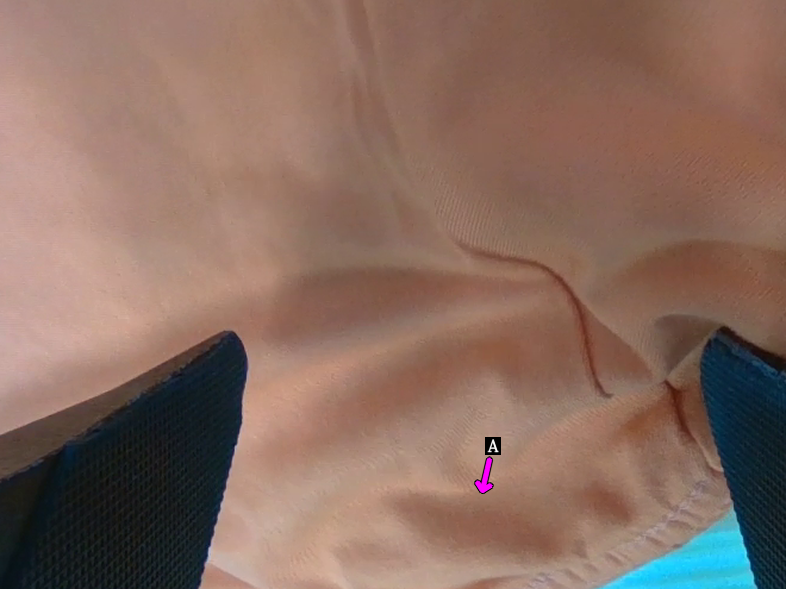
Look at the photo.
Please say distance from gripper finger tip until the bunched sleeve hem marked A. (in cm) 4.7
